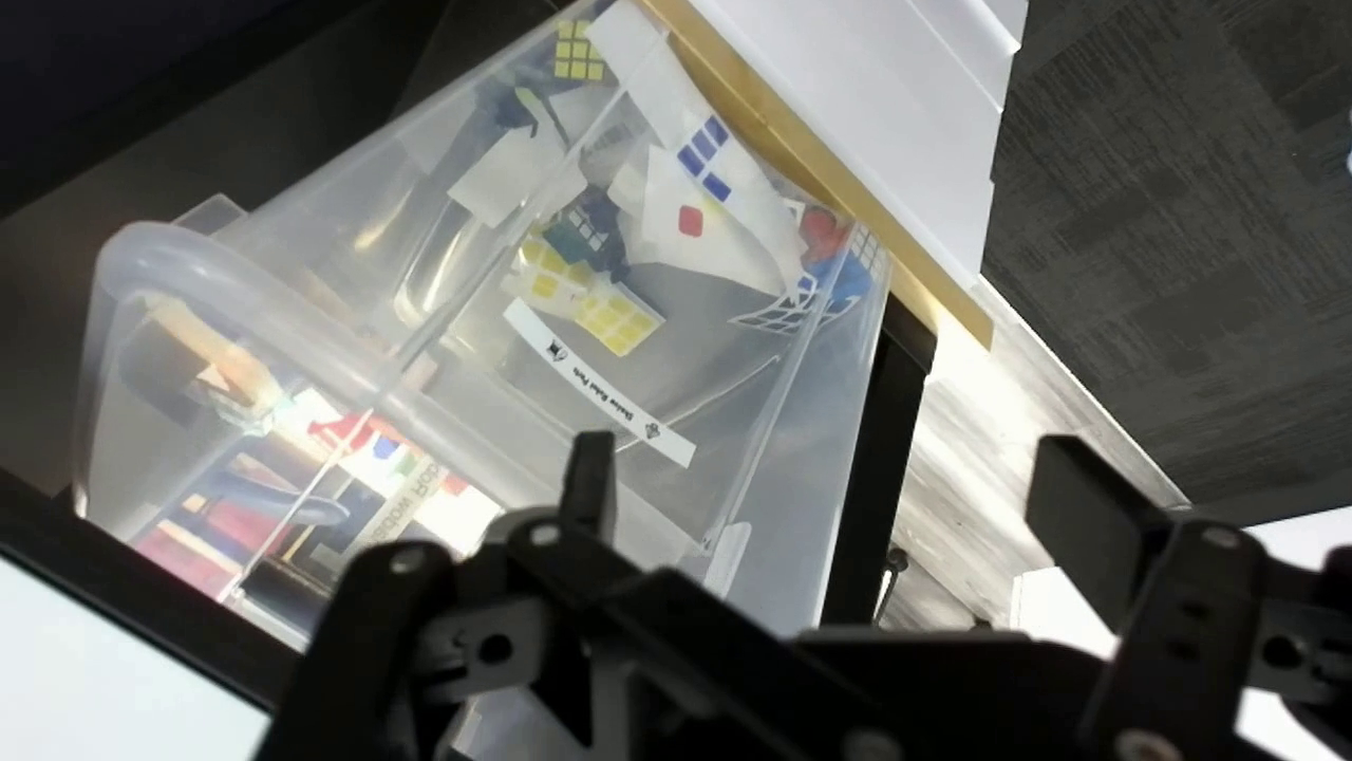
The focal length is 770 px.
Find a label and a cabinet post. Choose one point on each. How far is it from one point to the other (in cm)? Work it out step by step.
Label: at (594, 383), depth ≈ 30.4 cm
Cabinet post: at (886, 456), depth ≈ 46.1 cm
Gap in the image plane ≈ 16.2 cm
Depth gap = 46.1 - 30.4 = 15.7 cm
Straight-line distance = √(gap in the image plane² + depth gap²) = √(16.2² + 15.7²) = 22.6 cm
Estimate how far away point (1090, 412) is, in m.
1.70
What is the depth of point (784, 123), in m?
0.50
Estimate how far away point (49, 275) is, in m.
0.28
